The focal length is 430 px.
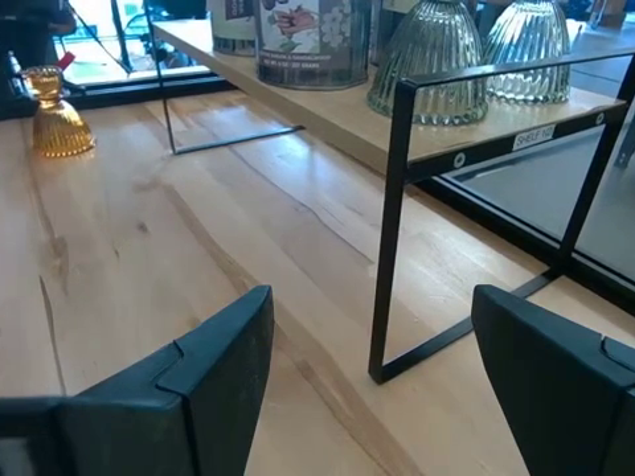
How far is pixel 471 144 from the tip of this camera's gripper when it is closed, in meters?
0.123

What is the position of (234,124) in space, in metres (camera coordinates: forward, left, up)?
(0.625, 0.117, 0.162)

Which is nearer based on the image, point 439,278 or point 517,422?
point 517,422

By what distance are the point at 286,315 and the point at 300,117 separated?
142 millimetres

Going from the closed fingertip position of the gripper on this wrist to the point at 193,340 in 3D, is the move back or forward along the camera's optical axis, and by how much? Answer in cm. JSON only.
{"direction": "back", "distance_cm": 3.2}

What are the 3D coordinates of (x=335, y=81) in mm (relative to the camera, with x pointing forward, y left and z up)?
(264, -11, 96)

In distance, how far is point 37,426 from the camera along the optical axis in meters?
0.036

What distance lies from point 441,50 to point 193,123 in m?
0.479

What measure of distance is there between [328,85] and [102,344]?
222 mm

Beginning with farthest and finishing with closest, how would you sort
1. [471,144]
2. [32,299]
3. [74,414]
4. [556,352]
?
[32,299], [471,144], [556,352], [74,414]

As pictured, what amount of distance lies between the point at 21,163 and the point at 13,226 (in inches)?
5.82

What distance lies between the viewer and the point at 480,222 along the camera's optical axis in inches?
16.39

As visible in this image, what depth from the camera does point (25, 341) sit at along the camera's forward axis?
0.291m

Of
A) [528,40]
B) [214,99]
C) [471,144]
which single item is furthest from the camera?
[214,99]

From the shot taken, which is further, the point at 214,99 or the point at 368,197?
the point at 214,99

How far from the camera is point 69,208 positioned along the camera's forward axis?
0.430 meters

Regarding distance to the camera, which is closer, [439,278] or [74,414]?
[74,414]

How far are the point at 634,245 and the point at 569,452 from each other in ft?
7.068

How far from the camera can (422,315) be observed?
1.025 ft

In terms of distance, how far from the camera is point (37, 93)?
50.7cm

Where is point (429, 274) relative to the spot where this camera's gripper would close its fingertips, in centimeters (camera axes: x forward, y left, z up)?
(24.3, -7.6, -1.1)

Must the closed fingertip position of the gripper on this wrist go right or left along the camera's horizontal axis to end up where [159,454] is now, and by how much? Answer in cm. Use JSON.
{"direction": "left", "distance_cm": 3.6}

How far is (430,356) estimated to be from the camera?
0.922 ft

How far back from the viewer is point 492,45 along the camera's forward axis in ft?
0.845

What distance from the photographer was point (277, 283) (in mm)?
342

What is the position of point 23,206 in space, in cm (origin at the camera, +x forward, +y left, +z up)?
(43.1, 28.4, 3.0)

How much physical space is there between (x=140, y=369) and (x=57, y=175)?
1.648 feet
